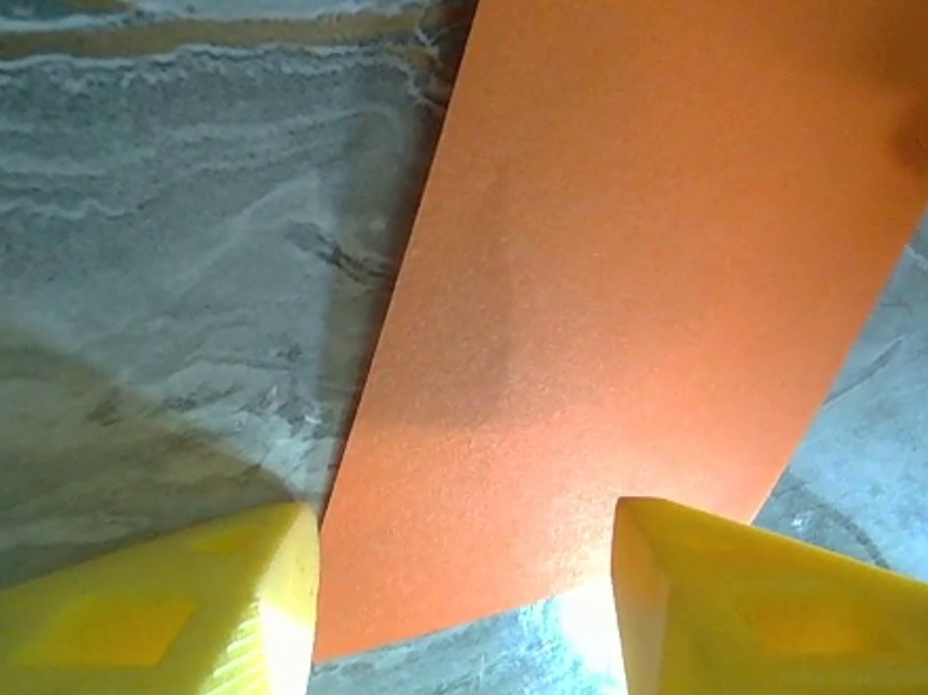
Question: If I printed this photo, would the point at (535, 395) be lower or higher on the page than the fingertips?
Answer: Higher

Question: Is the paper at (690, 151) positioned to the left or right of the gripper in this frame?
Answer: Right

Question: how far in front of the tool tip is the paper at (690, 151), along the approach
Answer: Around 0.022 metres

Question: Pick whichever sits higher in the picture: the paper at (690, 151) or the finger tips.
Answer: The paper at (690, 151)

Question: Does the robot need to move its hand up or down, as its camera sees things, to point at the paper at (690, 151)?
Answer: Up

